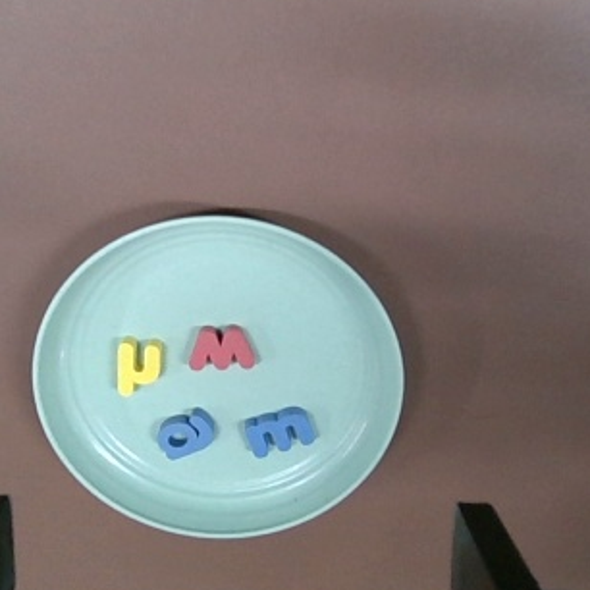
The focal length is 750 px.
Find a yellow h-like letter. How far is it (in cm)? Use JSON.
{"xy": [132, 375], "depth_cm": 41.5}
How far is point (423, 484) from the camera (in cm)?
46.2
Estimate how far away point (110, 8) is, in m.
0.356
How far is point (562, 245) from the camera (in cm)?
40.7
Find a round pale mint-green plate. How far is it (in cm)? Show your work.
Pixel: (170, 278)
Edges: (33, 376), (402, 376)
Size in pixels = 402 - 33 = 369 px
Actual size: about 19.7 cm
Distance from the camera = focal length * actual size / size in pixels = 750 * 19.7 / 369 = 40.0 cm
